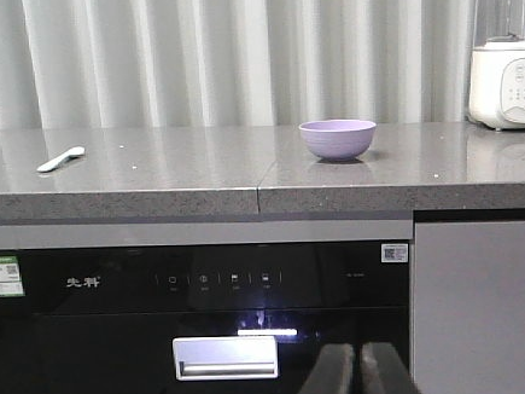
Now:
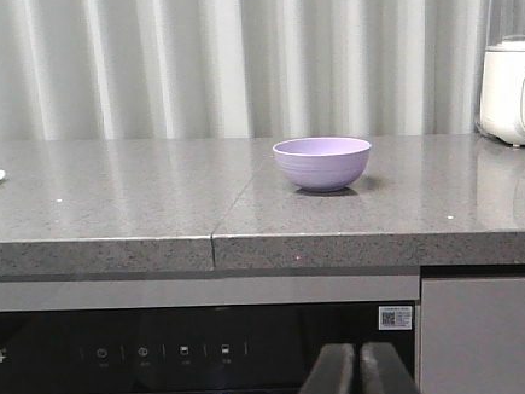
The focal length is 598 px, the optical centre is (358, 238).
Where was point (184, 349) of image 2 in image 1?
[234, 277]
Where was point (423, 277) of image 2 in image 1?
[415, 221]
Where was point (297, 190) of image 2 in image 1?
[318, 160]
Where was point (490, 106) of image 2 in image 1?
[476, 97]
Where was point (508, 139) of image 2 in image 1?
[491, 124]
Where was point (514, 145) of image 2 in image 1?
[496, 129]
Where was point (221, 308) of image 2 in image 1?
[263, 245]
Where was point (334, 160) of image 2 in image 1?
[348, 135]
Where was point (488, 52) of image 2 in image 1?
[474, 52]
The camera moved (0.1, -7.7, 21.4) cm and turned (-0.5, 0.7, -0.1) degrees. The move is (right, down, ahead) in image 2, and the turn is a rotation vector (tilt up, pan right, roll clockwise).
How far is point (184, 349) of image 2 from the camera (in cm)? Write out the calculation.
Same point in image 1: (234, 277)
Lens distortion: small
Without the rotation = (234, 277) rotated by (0.5, -0.7, 0.1) degrees = (226, 272)
Parallax in y = 272 − 349 = -77 px
Pixels from centre = 272 − 238 = 34 px
Depth = (focal length × move down − pixels from centre × move ahead) / parallax = (598 × (-7.7) − 34 × 21.4) / (-77) = (-4604.6 − 727.6) / (-77) = -5332.2 / (-77) = 69.2 cm
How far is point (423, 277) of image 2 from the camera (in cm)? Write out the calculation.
Same point in image 1: (415, 221)
Lens distortion: small
Without the rotation = (415, 221) rotated by (0.5, -0.7, 0.1) degrees = (408, 216)
Parallax in y = 216 − 277 = -61 px
Pixels from centre = 216 − 238 = -22 px
Depth = (focal length × move down − pixels from centre × move ahead) / parallax = (598 × (-7.7) − (-22) × 21.4) / (-61) = (-4604.6 − (-470.8)) / (-61) = -4133.8 / (-61) = 67.8 cm
